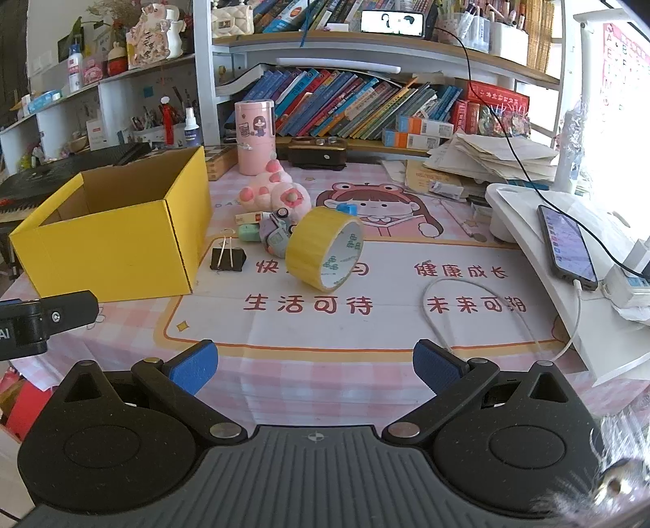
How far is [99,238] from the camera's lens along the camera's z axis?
0.258 metres

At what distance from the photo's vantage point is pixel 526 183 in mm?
451

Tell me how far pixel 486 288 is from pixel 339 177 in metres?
0.386

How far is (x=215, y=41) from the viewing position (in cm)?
54.4

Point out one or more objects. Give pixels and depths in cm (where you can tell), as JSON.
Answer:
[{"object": "open yellow cardboard box", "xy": [109, 247], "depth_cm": 26.7}, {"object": "pink paw plush", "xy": [274, 194], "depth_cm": 40.5}, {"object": "green eraser", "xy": [248, 233], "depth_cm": 39.0}, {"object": "grey toy car", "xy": [276, 237], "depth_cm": 35.5}, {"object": "white charging cable", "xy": [423, 302]}, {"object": "yellow tape roll", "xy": [323, 254], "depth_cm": 27.8}]

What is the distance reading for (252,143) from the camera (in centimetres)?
57.7

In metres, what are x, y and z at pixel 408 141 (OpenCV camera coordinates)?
(0.232, -0.317, 0.676)

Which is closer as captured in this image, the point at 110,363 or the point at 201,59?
the point at 110,363

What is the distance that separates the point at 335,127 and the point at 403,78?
0.786ft

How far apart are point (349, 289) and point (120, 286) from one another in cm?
26.3

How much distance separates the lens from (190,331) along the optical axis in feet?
0.916

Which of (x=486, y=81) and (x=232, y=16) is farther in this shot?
(x=486, y=81)

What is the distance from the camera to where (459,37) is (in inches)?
18.35

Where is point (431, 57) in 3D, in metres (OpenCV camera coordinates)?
(0.305, -0.555, 0.606)

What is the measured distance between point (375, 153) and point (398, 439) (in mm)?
751

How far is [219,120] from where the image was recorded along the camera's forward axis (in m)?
0.680

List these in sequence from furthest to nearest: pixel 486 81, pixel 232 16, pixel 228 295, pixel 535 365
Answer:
1. pixel 486 81
2. pixel 232 16
3. pixel 228 295
4. pixel 535 365

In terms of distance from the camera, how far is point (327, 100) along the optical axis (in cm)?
68.6
